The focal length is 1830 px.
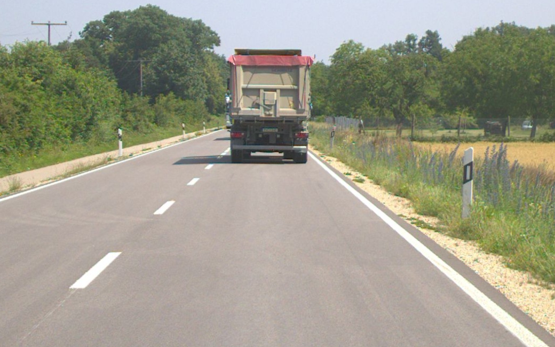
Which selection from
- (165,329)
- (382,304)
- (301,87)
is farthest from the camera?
(301,87)

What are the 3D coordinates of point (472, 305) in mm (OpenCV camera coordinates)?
(1561, 1055, 14698)

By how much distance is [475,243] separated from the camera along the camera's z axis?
73.6 ft

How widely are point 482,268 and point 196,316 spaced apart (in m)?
5.24

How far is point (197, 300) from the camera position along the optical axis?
1490 cm

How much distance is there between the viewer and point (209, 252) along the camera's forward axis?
2016 centimetres

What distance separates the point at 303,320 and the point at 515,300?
232 cm

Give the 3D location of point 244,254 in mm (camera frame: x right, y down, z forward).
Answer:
(-360, 867, 19599)

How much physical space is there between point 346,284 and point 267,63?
40.4 m

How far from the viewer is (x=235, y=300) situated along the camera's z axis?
1505 centimetres

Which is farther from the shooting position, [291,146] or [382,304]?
[291,146]

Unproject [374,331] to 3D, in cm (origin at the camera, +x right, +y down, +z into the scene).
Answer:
(69, 111, 1301)

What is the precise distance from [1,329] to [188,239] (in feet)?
29.8

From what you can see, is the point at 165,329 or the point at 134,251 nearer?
the point at 165,329

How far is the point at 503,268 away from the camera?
19.0 meters

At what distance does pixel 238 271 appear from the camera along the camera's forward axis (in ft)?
58.5

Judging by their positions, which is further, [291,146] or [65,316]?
[291,146]

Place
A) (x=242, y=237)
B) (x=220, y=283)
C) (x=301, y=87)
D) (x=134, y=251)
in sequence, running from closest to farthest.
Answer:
(x=220, y=283)
(x=134, y=251)
(x=242, y=237)
(x=301, y=87)

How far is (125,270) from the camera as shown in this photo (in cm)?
1772

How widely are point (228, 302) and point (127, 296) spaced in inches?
38.7

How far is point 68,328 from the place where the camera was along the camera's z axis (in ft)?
42.5

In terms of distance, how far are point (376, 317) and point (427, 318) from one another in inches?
15.5

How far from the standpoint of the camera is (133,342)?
12318mm
